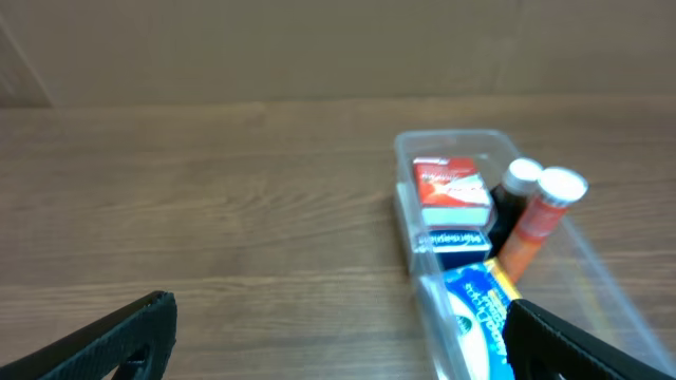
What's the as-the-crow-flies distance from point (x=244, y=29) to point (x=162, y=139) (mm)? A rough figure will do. That's roughly 221 mm.
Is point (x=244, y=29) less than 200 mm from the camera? no
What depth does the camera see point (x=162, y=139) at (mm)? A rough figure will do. Roughly 541 mm.
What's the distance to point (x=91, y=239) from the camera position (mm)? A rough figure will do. Estimated at 400 mm.
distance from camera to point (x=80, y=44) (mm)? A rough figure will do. 545 mm from the camera.
